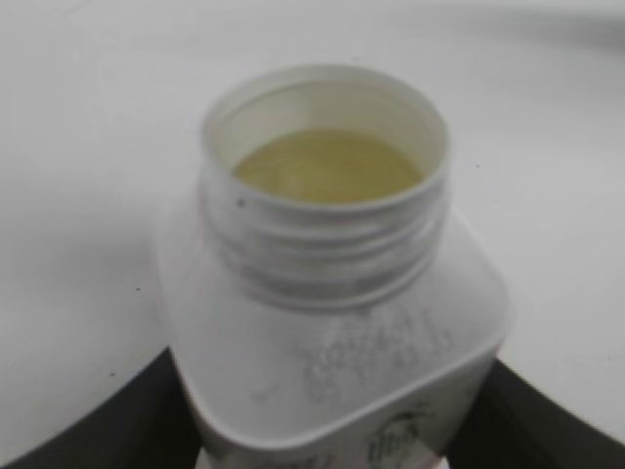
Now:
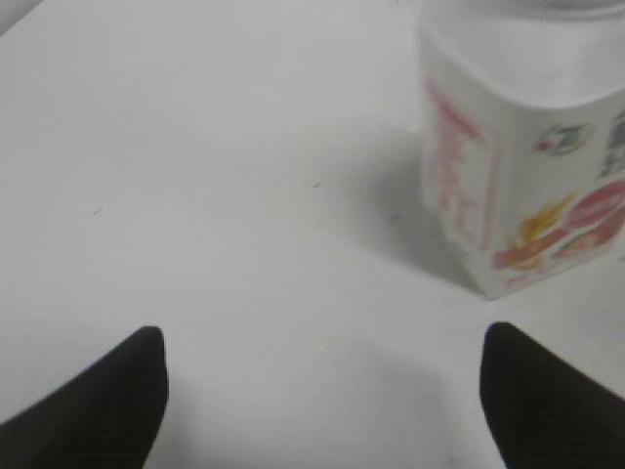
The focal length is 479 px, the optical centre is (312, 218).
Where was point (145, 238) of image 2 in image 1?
out of view
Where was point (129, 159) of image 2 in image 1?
out of view
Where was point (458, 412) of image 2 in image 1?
out of view
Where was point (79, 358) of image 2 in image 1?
out of view
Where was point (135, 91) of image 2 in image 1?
out of view
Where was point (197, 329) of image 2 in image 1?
out of view
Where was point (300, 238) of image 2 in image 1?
out of view
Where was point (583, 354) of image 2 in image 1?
out of view
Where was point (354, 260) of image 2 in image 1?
out of view
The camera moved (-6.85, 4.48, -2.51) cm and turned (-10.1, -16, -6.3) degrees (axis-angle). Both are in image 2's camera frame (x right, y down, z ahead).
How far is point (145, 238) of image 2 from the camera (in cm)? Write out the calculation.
Match in image 1: out of view, so can't triangulate
Estimated depth: about 20.6 cm
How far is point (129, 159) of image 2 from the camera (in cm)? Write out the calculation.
Match in image 1: out of view, so can't triangulate
Estimated depth: about 23.4 cm
